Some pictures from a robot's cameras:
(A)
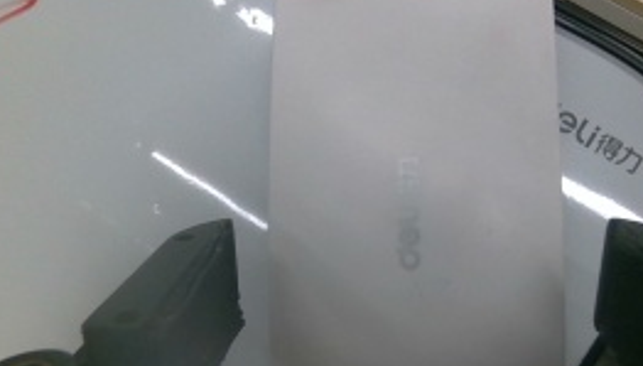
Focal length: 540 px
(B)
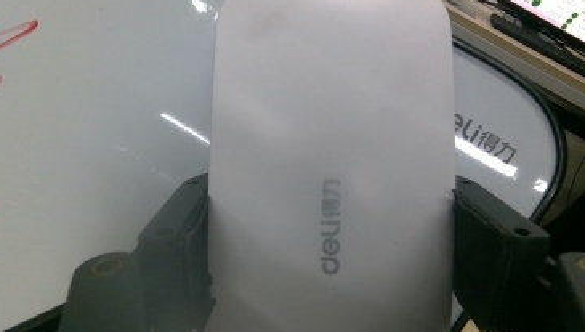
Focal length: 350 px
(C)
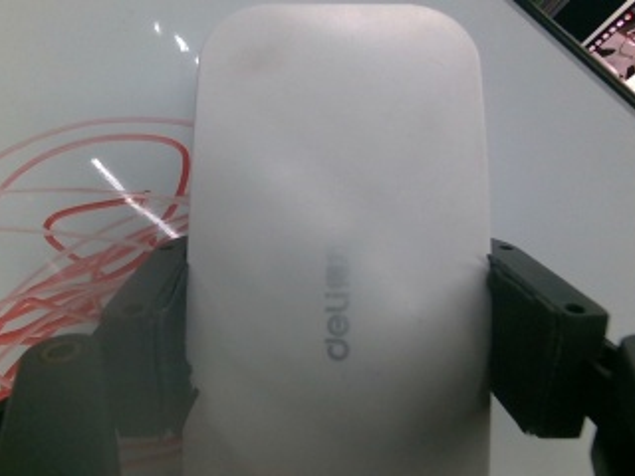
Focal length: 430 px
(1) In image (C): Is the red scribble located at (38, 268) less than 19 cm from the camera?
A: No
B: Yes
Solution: B
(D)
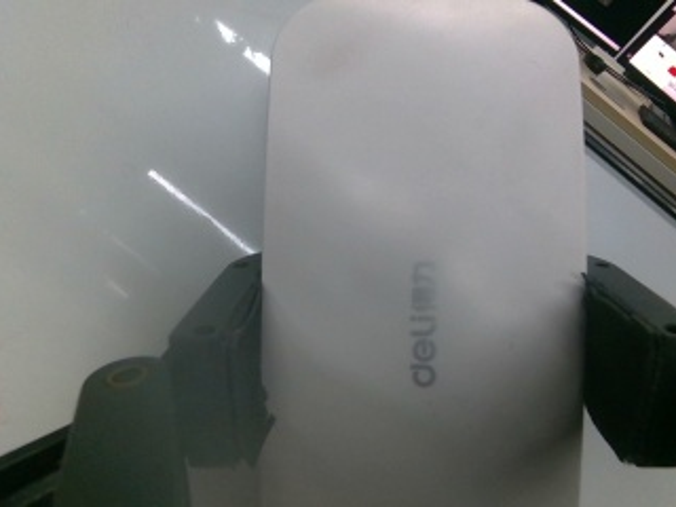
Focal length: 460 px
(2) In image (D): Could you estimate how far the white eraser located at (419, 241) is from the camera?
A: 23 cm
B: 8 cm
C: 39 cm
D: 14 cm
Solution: B
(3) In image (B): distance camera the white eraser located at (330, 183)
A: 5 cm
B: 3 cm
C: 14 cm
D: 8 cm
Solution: D
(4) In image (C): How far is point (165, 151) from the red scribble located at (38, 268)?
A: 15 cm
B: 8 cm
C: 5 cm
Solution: C
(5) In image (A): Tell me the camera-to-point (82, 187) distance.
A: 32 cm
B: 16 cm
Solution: B
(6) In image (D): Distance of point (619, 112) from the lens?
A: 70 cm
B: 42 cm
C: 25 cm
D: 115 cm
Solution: D
